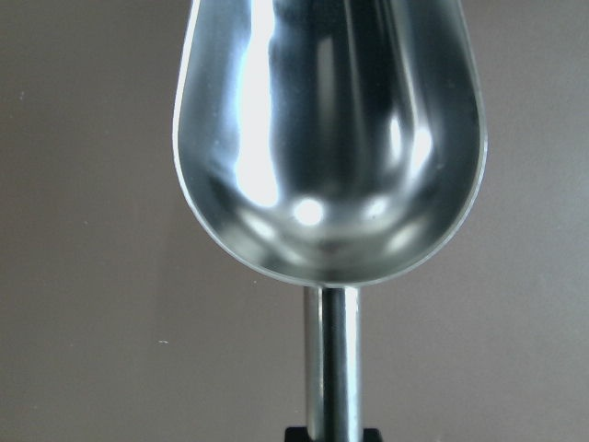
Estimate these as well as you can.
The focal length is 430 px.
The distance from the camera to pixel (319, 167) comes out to fourteen centimetres.
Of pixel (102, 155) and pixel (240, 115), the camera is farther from pixel (102, 155).
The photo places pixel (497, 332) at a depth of twenty-eight centimetres.
